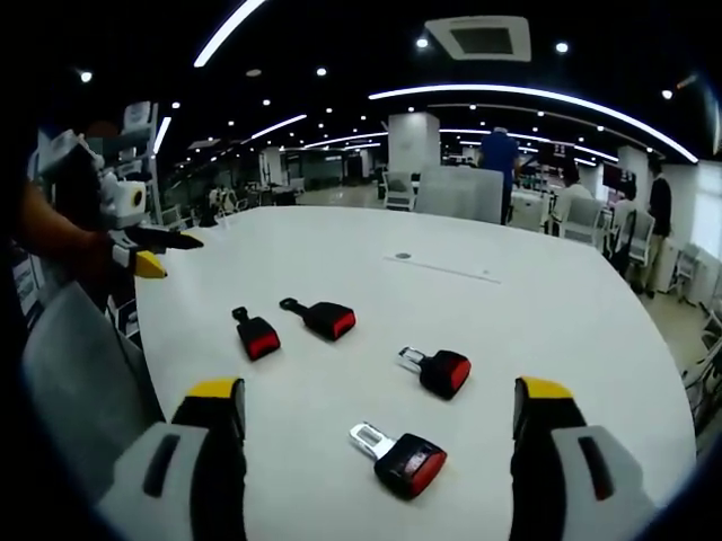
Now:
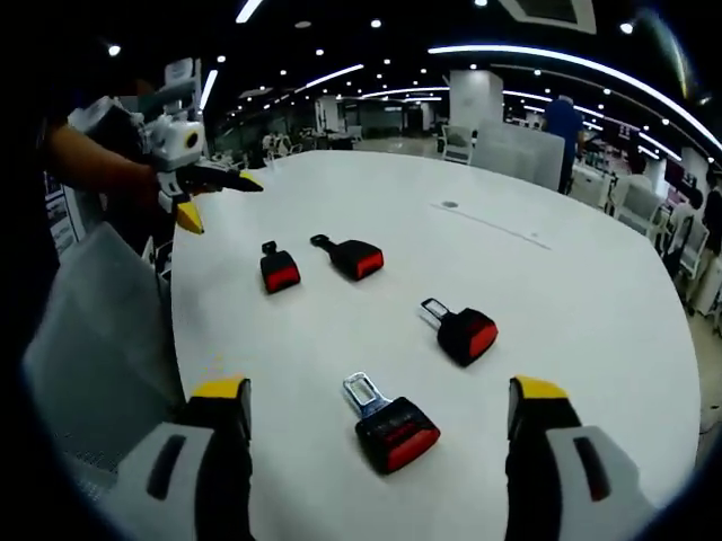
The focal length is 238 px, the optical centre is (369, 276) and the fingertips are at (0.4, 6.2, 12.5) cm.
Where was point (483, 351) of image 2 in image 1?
[461, 384]
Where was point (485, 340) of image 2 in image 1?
[462, 375]
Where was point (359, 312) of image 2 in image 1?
[342, 369]
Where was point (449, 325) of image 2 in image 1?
[428, 367]
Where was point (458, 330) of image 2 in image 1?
[437, 370]
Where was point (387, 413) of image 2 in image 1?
[398, 448]
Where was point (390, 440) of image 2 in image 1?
[408, 469]
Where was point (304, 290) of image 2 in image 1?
[284, 354]
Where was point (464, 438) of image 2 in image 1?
[466, 457]
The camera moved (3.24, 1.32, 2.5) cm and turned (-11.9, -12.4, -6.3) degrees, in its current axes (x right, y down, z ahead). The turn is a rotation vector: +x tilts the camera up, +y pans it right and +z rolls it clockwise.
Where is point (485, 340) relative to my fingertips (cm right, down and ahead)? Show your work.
Same point in image 1: (462, 375)
Lens distortion: too large to triangulate
Estimated depth ≈ 19.5 cm
Right of the camera ≈ 10.7 cm
Down from the camera ≈ 6.0 cm
From the fingertips = (right, down, depth) − fingertips = (10.7, 6.0, 19.5) − (0.4, 6.2, 12.5) = (10.3, -0.2, 7.0) cm
Is that point where the fingertips would close? no
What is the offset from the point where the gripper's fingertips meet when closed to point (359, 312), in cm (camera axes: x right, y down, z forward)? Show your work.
Same point in image 1: (342, 369)
Lens distortion: small
Corrected for the turn = (342, 369) rotated by (11.9, 12.4, 6.3) degrees = (387, 315)
Parallax in x = 387 − 359 = 28 px
Pixels from centre = 387 − 369 = 18 px
Depth = (focal length × move right − pixels from centre × move ahead) / parallax = (238 × 3.24 − 18 × 2.5) / 28 = (771.12 − 45) / 28 = 726.12 / 28 = 25.9 cm
Right of the camera = (x − centre x) × depth / focal length = (359 − 369) × 25.9 / 238 = -1.1 cm
Down from the camera = (y − centre y) × depth / focal length = (312 − 276) × 25.9 / 238 = 3.9 cm
From the fingertips = (right, down, depth) − fingertips = (-1.1, 3.9, 25.9) − (0.4, 6.2, 12.5) = (-1.5, -2.3, 13.4) cm
Is that point where the fingertips would close? no
